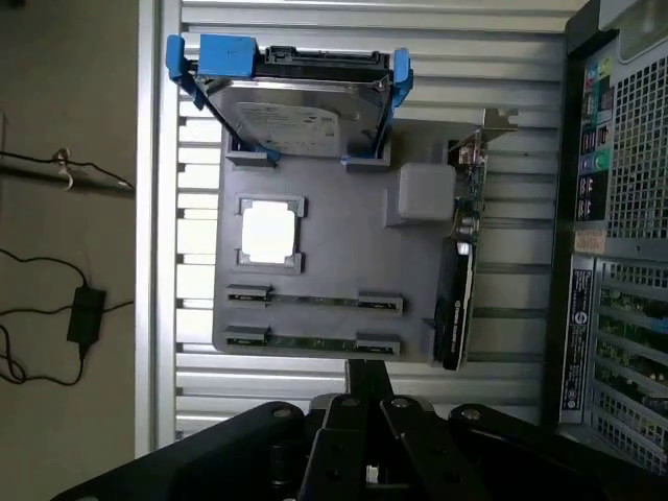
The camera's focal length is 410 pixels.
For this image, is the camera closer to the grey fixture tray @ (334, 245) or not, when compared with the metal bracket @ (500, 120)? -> No
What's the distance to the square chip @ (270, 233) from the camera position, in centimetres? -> Approximately 33.8 centimetres
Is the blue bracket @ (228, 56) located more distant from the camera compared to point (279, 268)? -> No
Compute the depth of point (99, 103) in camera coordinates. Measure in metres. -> Approximately 1.230 metres
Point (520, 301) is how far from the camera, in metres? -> Approximately 0.357 metres
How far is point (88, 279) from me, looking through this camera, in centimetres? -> Approximately 122.8 centimetres
